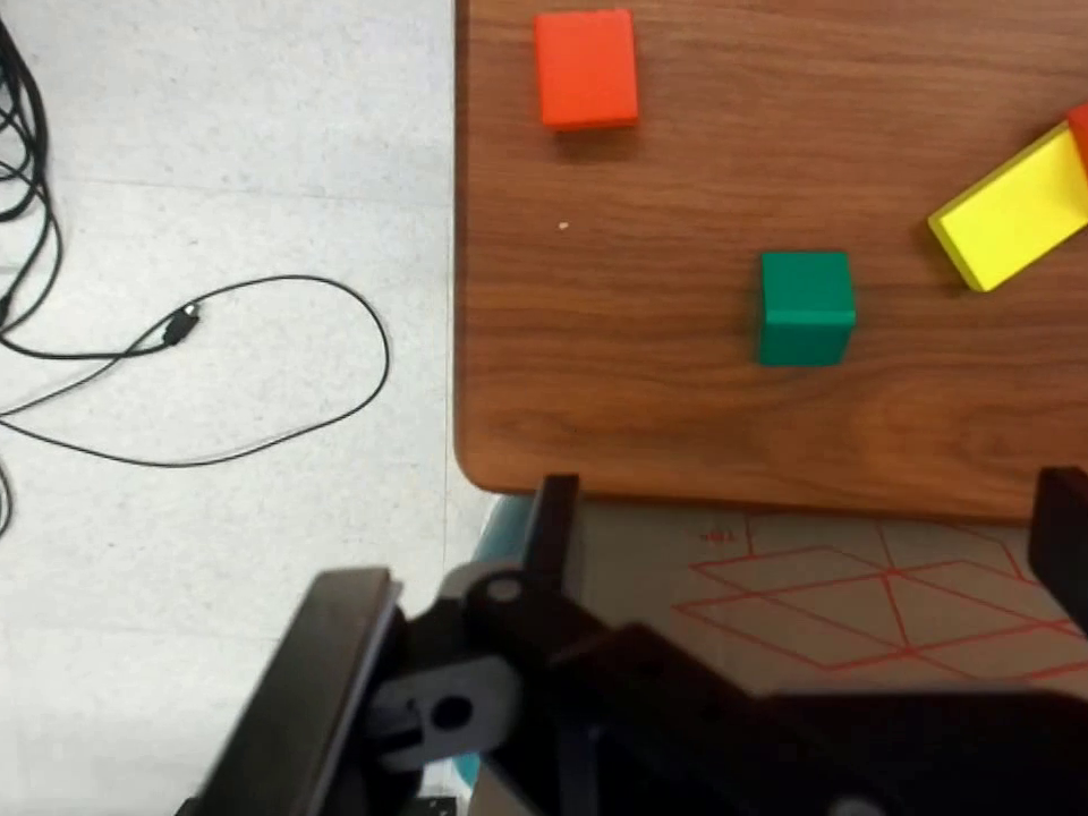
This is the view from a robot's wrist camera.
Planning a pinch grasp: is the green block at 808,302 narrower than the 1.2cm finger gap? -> No.
